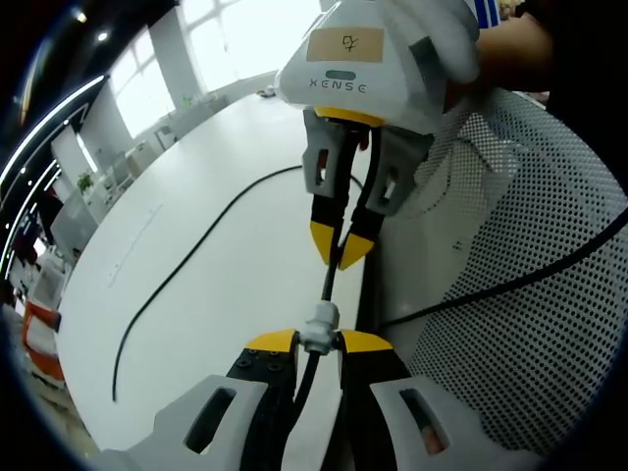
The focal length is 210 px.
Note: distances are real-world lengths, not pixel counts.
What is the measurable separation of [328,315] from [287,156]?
1.497ft

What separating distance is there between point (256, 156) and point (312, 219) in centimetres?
44.8

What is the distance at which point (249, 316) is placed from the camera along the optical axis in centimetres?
23.9

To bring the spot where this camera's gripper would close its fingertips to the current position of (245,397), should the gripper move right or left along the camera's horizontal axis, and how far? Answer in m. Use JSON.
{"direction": "left", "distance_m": 0.027}

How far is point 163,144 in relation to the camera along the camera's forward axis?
7.489 feet

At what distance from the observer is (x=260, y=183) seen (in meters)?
0.426

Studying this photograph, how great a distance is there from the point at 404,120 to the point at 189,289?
343 mm

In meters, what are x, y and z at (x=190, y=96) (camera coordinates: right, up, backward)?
(-1.631, 1.835, -1.852)

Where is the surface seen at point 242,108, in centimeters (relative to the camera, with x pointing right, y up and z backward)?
(-49.4, 87.0, -113.4)

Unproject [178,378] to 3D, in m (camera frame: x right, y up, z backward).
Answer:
(-0.188, -0.191, -0.185)

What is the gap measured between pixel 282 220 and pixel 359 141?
0.228 meters

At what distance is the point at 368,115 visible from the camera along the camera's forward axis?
2.42 inches

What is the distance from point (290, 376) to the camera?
70 millimetres

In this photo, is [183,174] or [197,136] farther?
[197,136]

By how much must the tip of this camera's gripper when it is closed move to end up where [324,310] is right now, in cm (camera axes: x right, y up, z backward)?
(0.1, 1.6, 0.0)

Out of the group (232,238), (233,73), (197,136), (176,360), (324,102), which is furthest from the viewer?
(233,73)

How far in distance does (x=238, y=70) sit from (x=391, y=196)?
268.4 centimetres

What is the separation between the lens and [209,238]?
1.128 ft

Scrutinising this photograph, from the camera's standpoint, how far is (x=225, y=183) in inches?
18.29

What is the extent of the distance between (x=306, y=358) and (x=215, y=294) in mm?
160

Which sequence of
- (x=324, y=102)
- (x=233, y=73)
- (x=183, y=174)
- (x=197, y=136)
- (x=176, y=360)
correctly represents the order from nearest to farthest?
(x=324, y=102), (x=176, y=360), (x=183, y=174), (x=197, y=136), (x=233, y=73)

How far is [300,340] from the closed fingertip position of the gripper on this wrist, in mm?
16

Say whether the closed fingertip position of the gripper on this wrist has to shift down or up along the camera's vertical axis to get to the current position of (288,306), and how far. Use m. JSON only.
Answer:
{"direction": "down", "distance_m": 0.025}

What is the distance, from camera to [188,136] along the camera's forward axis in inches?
39.16

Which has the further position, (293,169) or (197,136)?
(197,136)

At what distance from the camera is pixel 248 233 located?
334 millimetres

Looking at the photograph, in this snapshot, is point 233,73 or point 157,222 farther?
point 233,73
